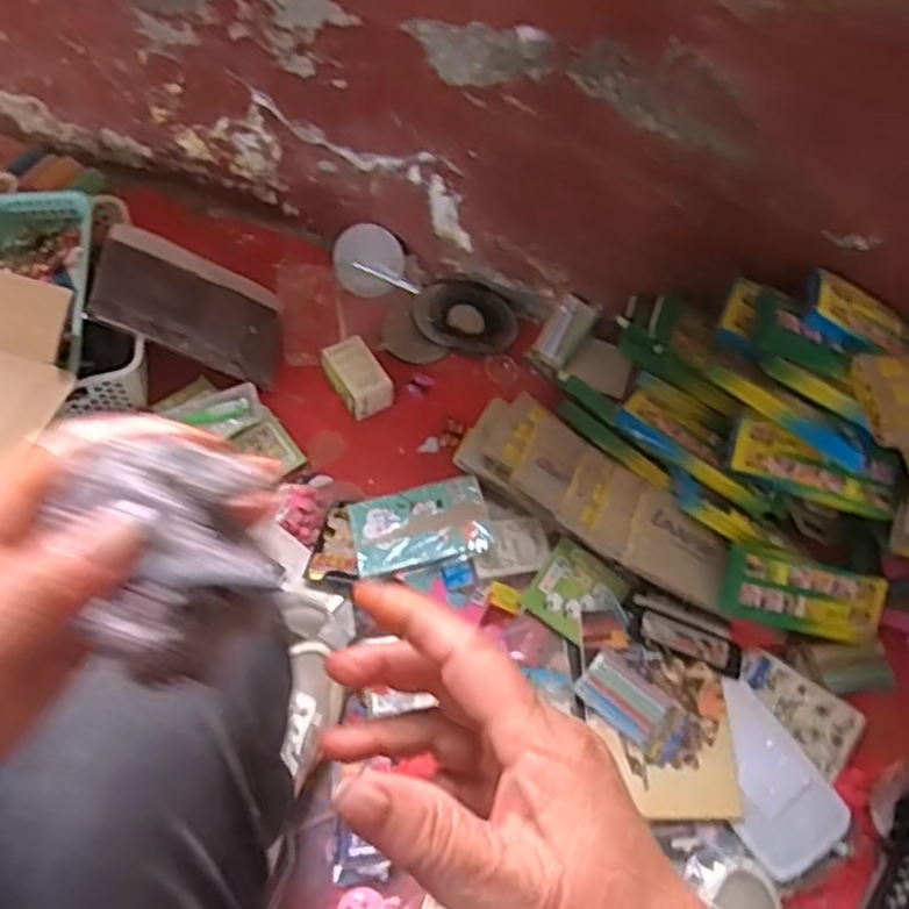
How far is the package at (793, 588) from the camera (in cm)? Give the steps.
Opposite edges: (722, 577), (882, 615)
True span: about 17.0 cm
Span in pixels = sqrt((882 - 722)^2 + (615 - 577)^2) = 164 px
Focal length: about 810 px
Distance = focal length * true span / span in pixels = 810 * 17.0 / 164 = 84.0 cm
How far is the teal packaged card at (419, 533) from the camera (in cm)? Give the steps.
Opposite edges: (353, 540), (488, 512)
True span: about 14.5 cm
Span in pixels = sqrt((488 - 353)^2 + (540 - 512)^2) = 138 px
Distance = focal length * true span / span in pixels = 810 * 14.5 / 138 = 85.1 cm
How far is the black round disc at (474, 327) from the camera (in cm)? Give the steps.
Opposite edges: (412, 318), (517, 318)
True span: about 13.4 cm
Span in pixels = 517 - 412 = 105 px
Distance = focal length * true span / span in pixels = 810 * 13.4 / 105 = 103.4 cm
